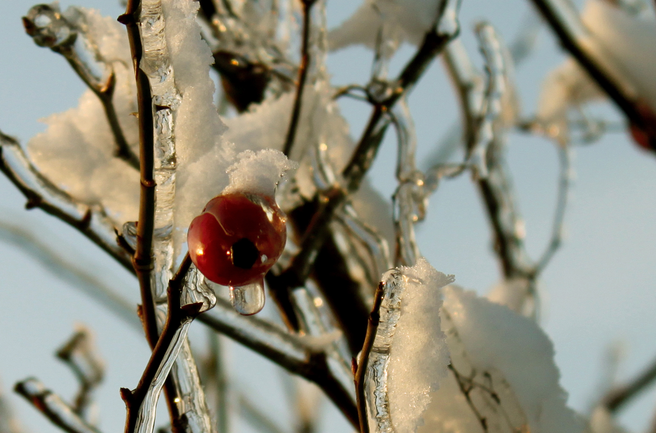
How far from the camera would you say the icicle located at x=407, y=187 is in cm? Return JSON.
=> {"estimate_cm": 11.6}
How much distance lies between the icicle located at x=407, y=187 and point x=94, y=163, point to point in cm? Return JSON.
=> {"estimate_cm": 4.2}
What's the camera depth reading for the snow cap on berry located at x=258, y=172 in cm? Return JSON.
=> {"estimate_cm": 7.8}
Say the depth of the thin branch located at x=86, y=73. Use cm. Return JSON.
=> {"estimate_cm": 9.7}
From the camera's point of view, is point x=260, y=170 more than 3 centimetres away? Return JSON.
=> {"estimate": true}
